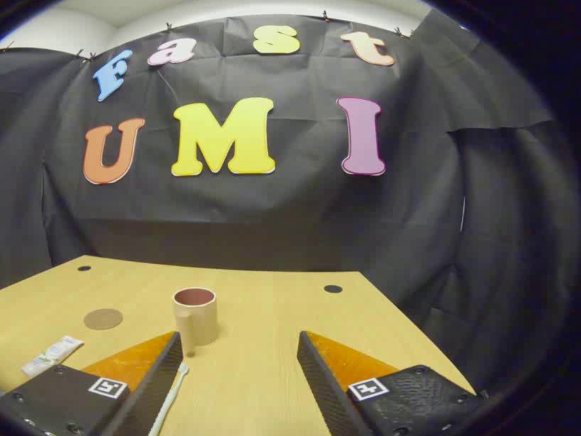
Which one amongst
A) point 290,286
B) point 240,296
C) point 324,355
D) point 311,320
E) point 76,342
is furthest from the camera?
point 290,286

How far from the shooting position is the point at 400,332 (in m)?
0.375

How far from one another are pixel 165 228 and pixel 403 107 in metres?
0.994

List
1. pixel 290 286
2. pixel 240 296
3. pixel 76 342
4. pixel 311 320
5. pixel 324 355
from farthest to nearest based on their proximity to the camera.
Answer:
pixel 290 286, pixel 240 296, pixel 311 320, pixel 76 342, pixel 324 355

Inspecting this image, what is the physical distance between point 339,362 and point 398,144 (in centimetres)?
76.5

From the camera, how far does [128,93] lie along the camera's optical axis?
669mm

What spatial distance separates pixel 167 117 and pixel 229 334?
2.730 ft

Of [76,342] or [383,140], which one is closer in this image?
[76,342]

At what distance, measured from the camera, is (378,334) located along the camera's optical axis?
372 millimetres

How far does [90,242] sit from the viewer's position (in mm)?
689

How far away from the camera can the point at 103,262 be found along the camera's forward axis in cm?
64.6

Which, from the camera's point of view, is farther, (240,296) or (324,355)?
(240,296)

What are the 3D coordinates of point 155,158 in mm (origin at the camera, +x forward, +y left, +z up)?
(698, 472, 257)

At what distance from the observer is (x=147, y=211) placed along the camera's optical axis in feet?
2.300

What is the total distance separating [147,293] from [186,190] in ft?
1.335

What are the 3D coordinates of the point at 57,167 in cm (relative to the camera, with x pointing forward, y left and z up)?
(61.4, 105.1, 31.6)

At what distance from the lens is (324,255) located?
75.3cm

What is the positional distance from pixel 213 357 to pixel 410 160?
2.667 feet

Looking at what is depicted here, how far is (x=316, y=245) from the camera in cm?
74.5

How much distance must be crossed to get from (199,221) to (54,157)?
0.899 meters

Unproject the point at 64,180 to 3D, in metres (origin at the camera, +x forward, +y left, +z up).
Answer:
(0.625, 0.978, 0.230)

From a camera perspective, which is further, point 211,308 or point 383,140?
point 383,140

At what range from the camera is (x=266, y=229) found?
2.385 feet
